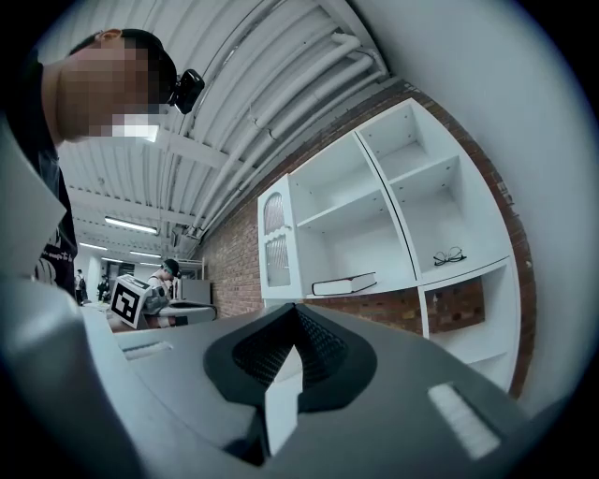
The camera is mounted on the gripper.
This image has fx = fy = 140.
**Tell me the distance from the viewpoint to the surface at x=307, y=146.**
The surface at x=307, y=146 sits about 115.3 cm away.

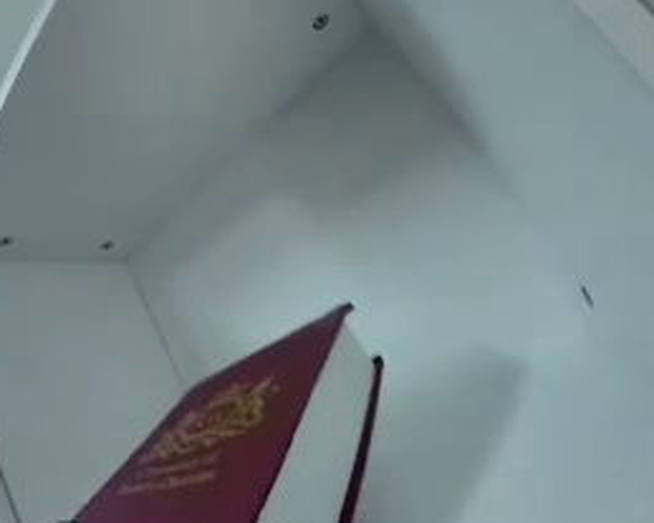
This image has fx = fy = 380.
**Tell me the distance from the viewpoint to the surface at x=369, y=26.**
The surface at x=369, y=26 sits about 34.1 cm away.

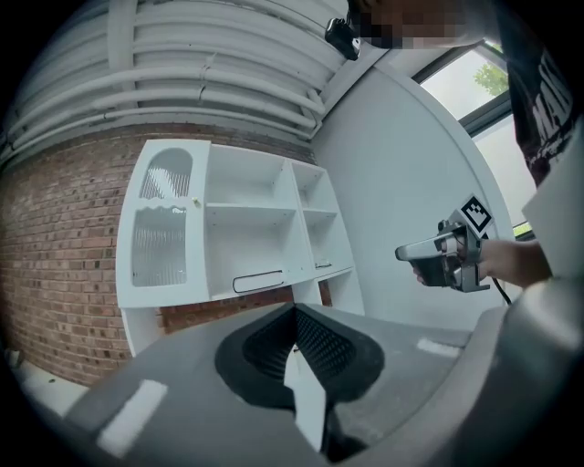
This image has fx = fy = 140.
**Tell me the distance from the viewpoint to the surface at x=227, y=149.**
The surface at x=227, y=149 sits about 54.9 cm away.

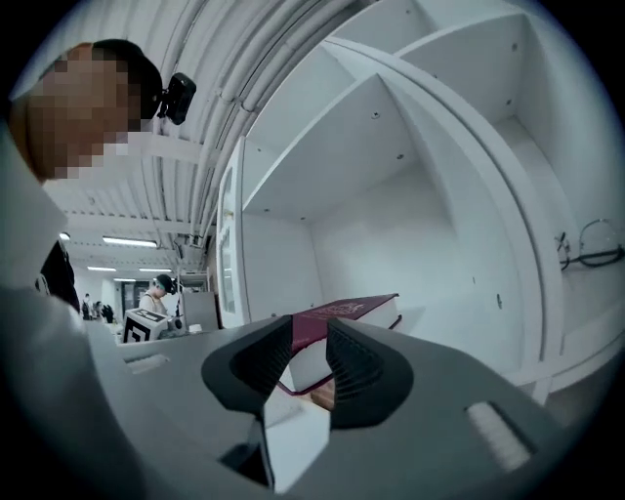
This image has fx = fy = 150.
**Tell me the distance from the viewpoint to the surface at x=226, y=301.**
The surface at x=226, y=301 sits about 45.1 cm away.

